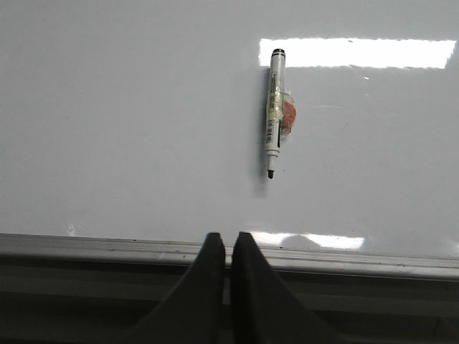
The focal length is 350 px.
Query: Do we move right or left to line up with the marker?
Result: Right
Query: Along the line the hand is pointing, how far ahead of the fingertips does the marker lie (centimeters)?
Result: 24.3 cm
